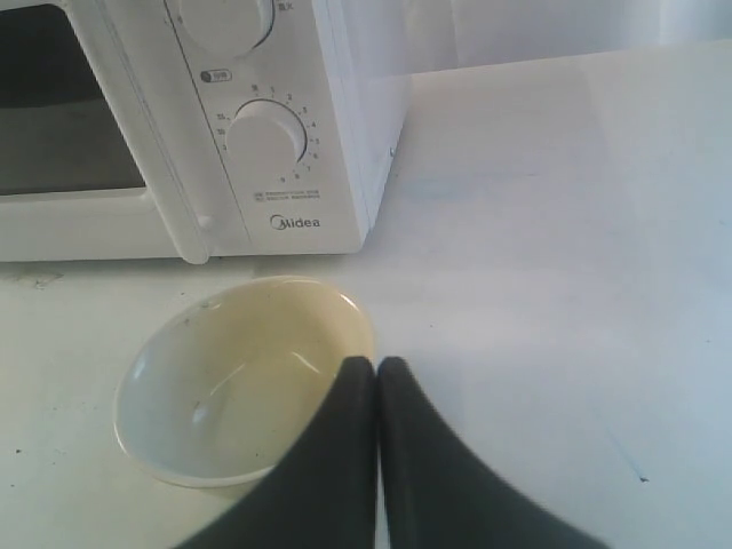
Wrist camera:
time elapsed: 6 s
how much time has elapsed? 6 seconds
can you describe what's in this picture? a cream-colored bowl sits on a white surface in front of a white midea microwave, with dark gripper fingers at the bottom of the view.
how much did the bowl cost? can't tell from the photo
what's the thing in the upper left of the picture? it's a white microwave with dials on its front.
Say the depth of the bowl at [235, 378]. 338 mm.
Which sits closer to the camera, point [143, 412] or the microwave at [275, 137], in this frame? Point [143, 412].
